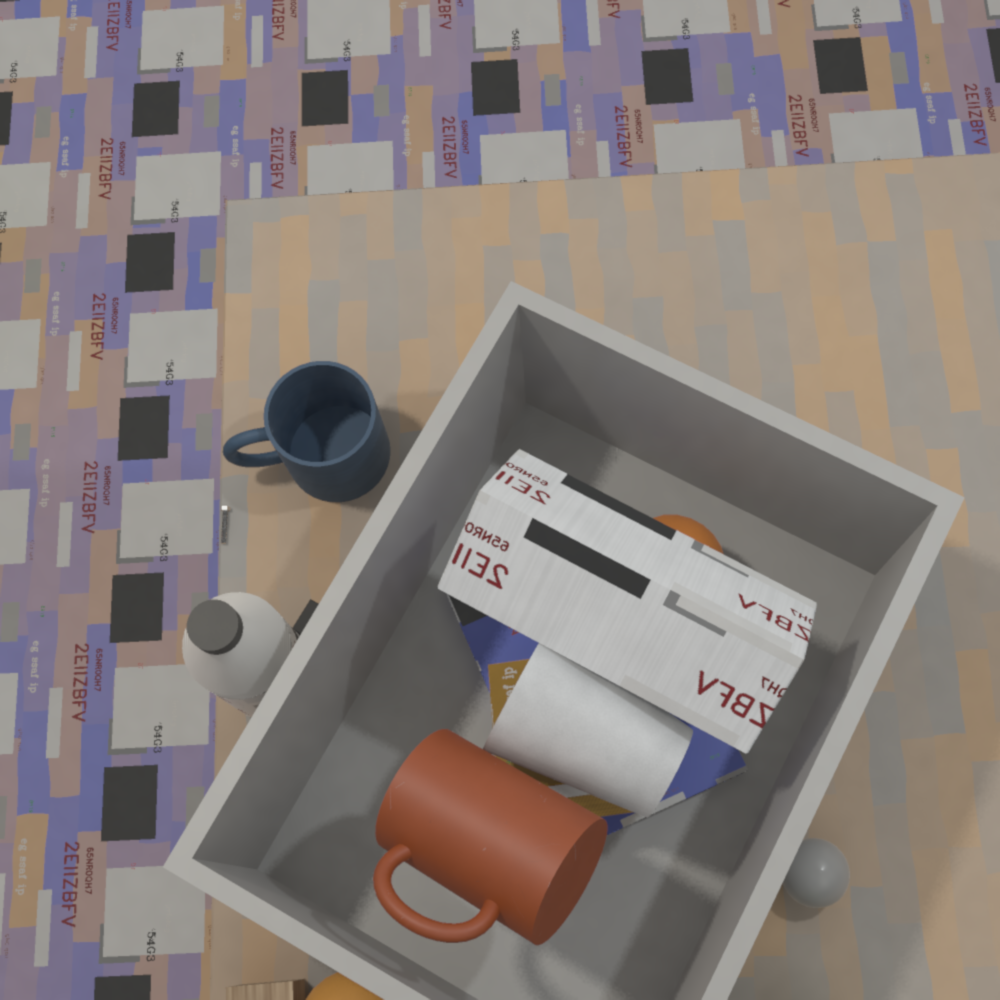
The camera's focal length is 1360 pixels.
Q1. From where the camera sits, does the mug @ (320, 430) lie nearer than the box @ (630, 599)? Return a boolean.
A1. False

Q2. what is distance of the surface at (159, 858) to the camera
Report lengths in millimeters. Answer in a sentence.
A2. Along the camera's viewing axis, the surface at (159, 858) is 1813 millimetres out.

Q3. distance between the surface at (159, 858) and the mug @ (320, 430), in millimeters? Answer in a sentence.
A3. A straight line from the surface at (159, 858) to the mug @ (320, 430) would be 1024 millimetres long.

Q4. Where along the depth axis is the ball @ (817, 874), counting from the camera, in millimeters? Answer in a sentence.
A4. As far as I can tell, the ball @ (817, 874) is 852 millimetres from the camera.

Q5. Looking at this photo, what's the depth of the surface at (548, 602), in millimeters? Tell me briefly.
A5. The depth of the surface at (548, 602) is 760 millimetres.

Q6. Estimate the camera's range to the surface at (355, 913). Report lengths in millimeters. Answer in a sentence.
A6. The estimated depth of the surface at (355, 913) from the camera is 897 millimetres.

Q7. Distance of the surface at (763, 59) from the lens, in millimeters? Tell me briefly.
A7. The depth of the surface at (763, 59) is 2134 millimetres.

